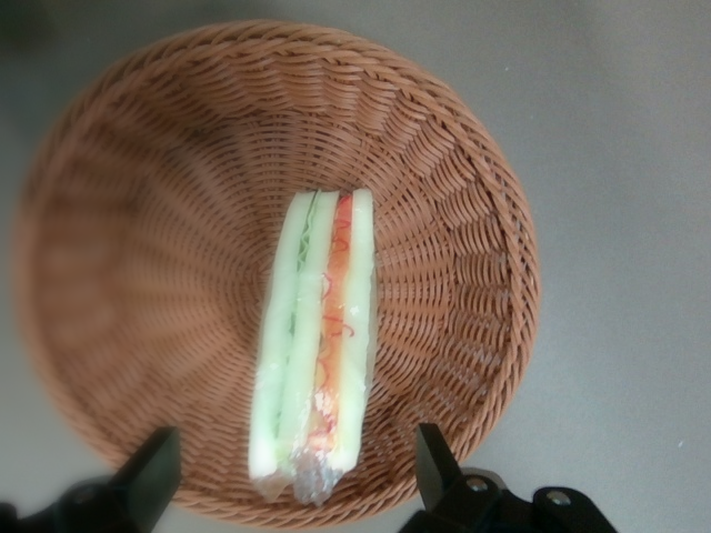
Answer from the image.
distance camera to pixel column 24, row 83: 10.5 inches
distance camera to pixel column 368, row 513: 10.5 inches
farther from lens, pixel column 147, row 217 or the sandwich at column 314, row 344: Pixel column 147, row 217
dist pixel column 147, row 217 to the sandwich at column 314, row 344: 5.9 inches
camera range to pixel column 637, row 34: 10.4 inches
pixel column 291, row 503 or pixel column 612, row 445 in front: Pixel column 291, row 503
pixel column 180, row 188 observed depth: 10.5 inches
